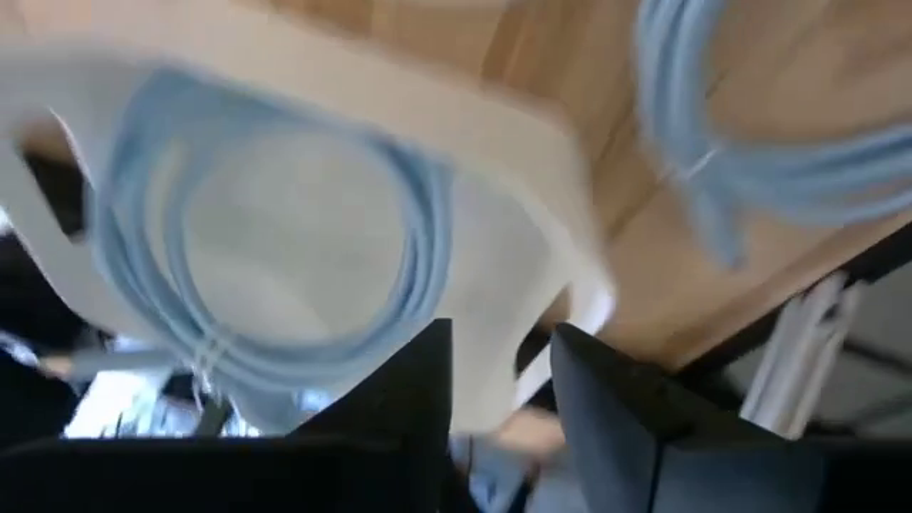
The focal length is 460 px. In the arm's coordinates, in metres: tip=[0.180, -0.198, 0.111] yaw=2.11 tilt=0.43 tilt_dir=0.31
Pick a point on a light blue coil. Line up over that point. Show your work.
Light blue coil: pixel (302, 369)
Spot straight below the gripper: (513, 114)
Error right in the image ≈ -0.090 m
Error up in the image ≈ -0.099 m
Image right, in the arm's axes = (cos(yaw), sin(yaw)) = (cos(2.11), sin(2.11)) = (-0.513, 0.858)
Image up, in the arm's axes = (-sin(yaw), cos(yaw)) = (-0.858, -0.513)
Move = error right * image right + error up * image up = -0.090 * (-0.513, 0.858) + (-0.099) * (-0.858, -0.513) = (0.131, -0.026) m
Target = tip + move = (0.180, -0.198) + (0.131, -0.026) = (0.311, -0.224) m
Distance to move = sqrt(0.131^2 + (-0.026)^2) = 0.134 m
Already lined up (within 0.02 m)? 0.134 >= 0.02, so no
